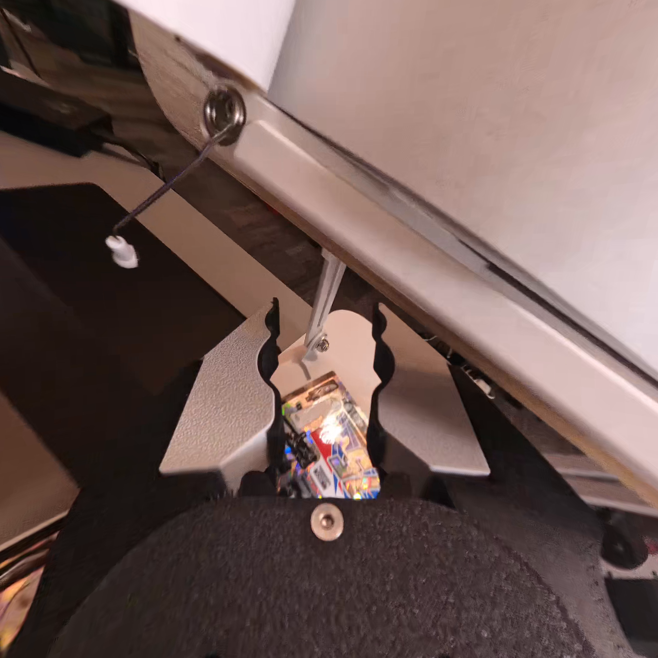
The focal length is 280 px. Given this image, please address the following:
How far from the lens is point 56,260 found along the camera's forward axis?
0.663ft

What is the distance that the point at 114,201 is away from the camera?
10.33 inches

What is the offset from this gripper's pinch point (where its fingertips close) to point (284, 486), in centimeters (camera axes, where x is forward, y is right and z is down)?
(0.8, -2.6, 10.6)

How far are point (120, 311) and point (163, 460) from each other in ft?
0.59

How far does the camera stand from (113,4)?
6.836 feet

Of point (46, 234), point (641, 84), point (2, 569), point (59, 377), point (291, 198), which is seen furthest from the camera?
point (46, 234)

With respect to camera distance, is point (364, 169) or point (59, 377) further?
point (59, 377)

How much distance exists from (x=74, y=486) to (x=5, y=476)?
0.03m

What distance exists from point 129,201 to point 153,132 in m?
2.17

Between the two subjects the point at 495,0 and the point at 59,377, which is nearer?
the point at 495,0

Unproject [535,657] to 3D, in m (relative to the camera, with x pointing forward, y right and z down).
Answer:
(0.037, 0.027, 0.044)

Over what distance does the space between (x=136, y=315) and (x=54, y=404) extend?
7.2 centimetres

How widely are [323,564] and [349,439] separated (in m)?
0.15

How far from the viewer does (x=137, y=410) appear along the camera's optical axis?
0.533 feet

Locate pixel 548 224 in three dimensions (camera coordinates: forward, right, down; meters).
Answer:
(0.043, 0.035, -0.016)

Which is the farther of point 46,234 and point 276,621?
point 46,234

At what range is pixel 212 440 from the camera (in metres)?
0.07

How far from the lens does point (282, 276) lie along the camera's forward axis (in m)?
1.41

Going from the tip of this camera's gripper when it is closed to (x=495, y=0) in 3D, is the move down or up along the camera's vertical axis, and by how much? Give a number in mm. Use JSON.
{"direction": "up", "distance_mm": 32}

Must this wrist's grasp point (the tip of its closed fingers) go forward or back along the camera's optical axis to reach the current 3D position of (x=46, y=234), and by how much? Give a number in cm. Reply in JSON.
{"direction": "forward", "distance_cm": 6.0}

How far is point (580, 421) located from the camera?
49 millimetres

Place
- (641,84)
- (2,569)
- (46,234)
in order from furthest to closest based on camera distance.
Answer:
(46,234), (2,569), (641,84)

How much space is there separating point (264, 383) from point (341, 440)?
0.12m

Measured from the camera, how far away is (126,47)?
2237mm

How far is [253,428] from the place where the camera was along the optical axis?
7.0 centimetres

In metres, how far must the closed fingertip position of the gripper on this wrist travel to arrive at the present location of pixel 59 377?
0.16

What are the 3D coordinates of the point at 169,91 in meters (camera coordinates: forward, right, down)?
(0.079, -0.046, -0.068)
